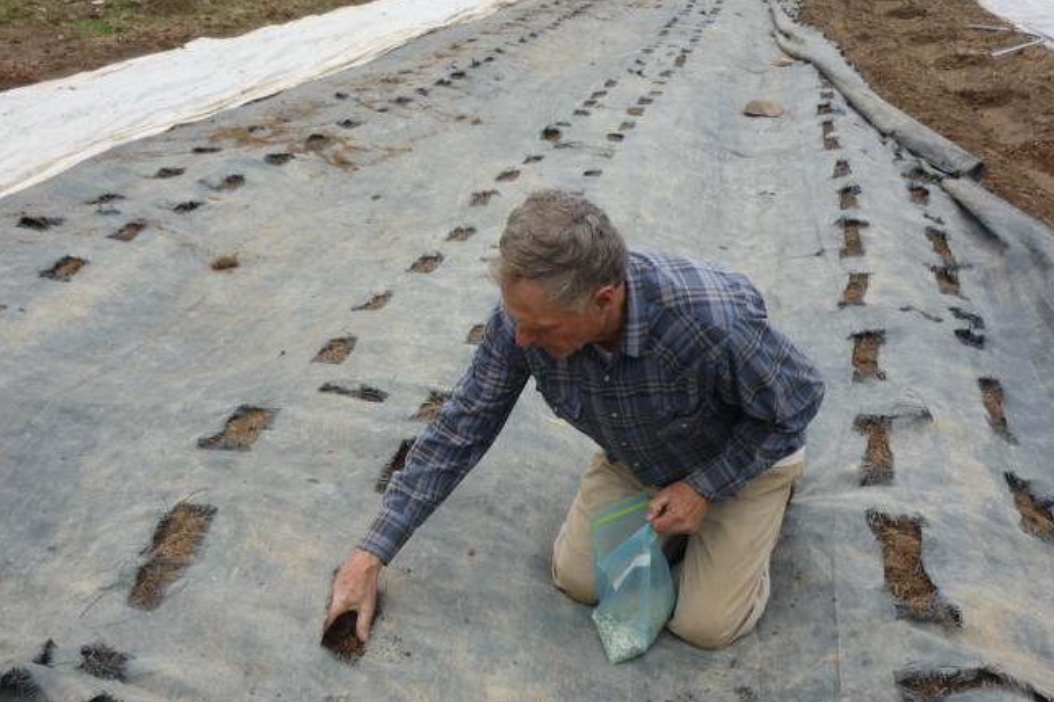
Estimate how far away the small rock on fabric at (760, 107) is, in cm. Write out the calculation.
Opposite edges: (742, 111), (783, 111)
Actual span ≈ 28.5 cm
Apparent span = 783 − 742 = 41 px
Focal length ≈ 910 px
Depth = focal length × actual span ÷ apparent span = 910 × 28.5 ÷ 41 = 632.6 cm
